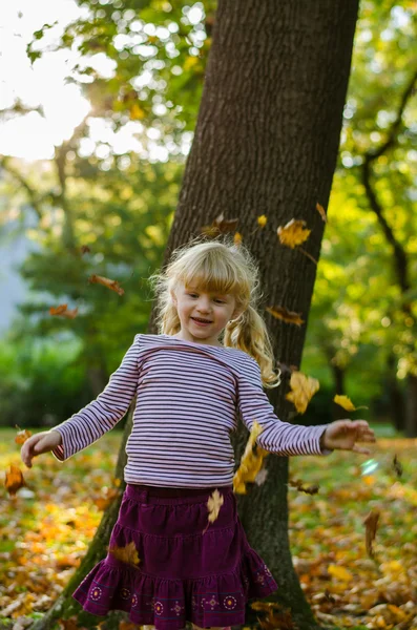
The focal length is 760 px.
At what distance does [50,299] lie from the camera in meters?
19.9

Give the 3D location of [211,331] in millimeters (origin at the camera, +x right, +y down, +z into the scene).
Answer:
(12, 62, 2900)

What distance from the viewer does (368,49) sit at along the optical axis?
53.1 feet

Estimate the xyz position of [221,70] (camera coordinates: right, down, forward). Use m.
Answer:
(0.06, -1.25, 3.93)

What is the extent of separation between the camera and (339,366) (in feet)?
76.4

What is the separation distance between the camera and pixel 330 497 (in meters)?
8.20

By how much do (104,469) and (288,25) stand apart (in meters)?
6.84

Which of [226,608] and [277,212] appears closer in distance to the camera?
[226,608]

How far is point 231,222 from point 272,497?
143cm

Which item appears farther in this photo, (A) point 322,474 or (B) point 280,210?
(A) point 322,474

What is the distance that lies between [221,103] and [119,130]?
2554mm

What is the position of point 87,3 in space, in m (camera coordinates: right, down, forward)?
(-0.88, -2.27, 5.57)

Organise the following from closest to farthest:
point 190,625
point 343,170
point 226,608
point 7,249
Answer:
point 226,608
point 190,625
point 343,170
point 7,249

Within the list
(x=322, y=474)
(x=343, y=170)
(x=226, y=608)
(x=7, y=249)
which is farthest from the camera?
(x=7, y=249)

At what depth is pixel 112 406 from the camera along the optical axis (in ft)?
9.35

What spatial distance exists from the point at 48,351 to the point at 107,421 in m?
22.4

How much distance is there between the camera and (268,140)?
3.82 m

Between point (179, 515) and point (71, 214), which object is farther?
point (71, 214)

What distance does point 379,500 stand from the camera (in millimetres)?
7898

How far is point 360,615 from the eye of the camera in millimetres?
4250

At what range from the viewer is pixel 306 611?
3846mm

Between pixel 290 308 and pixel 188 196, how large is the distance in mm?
767

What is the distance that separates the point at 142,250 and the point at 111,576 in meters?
13.1
